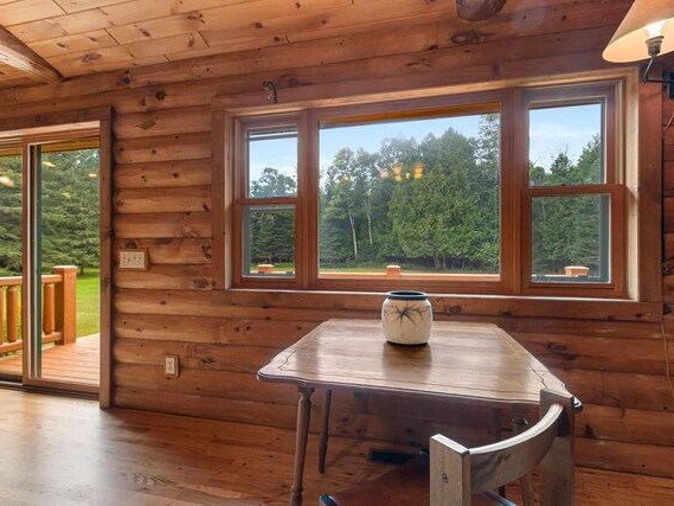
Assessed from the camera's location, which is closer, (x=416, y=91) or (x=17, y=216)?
(x=416, y=91)

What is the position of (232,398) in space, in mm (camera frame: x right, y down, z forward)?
(-634, 885, 2276)

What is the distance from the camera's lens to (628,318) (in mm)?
1775

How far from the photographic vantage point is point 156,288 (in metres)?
2.42

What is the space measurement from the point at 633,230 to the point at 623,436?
3.24ft

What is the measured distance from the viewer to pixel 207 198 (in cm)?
232

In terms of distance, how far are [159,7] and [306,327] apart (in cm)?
193

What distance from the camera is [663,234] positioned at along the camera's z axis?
1.76 meters

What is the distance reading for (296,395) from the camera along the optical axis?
7.04 feet

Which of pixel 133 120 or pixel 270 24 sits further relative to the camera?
pixel 133 120

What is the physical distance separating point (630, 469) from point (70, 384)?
3447mm

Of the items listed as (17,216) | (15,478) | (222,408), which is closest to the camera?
(15,478)

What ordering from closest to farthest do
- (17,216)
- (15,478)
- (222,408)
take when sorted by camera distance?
(15,478)
(222,408)
(17,216)

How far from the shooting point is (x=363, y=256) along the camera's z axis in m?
2.23

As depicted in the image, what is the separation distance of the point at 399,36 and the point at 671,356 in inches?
81.2

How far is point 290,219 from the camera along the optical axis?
7.63ft

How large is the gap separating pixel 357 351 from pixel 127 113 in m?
2.20

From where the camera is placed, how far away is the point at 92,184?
2.76 m

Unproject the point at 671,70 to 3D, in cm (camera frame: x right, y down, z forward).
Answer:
(154, -84, 174)

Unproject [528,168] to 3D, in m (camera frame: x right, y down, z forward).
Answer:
(1.01, -0.44, 1.99)

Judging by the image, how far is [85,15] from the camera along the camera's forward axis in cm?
211

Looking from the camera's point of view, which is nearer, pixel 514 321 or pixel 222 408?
pixel 514 321

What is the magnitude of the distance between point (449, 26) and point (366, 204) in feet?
3.34
